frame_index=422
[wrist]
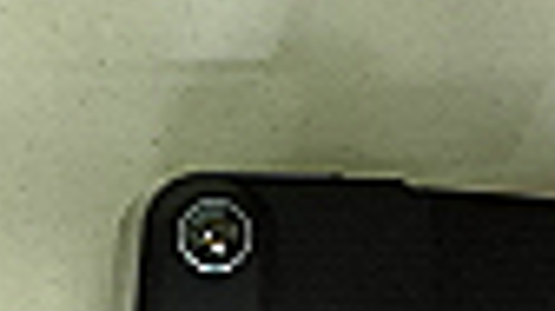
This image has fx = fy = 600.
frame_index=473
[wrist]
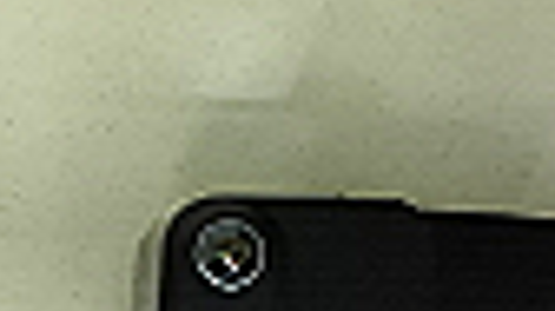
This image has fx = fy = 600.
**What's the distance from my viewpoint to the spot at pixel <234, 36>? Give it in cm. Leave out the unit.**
87.4

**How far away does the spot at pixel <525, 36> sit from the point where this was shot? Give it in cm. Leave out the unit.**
97.0

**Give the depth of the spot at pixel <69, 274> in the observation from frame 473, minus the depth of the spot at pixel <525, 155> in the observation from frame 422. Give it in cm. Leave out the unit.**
-12.2

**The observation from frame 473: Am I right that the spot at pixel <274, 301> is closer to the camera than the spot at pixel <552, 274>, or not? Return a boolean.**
True

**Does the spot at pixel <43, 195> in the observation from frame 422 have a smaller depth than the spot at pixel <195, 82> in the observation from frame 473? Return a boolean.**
True

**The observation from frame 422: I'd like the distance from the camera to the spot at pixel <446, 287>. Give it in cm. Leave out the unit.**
48.7

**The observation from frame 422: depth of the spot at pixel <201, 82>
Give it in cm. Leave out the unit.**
77.8

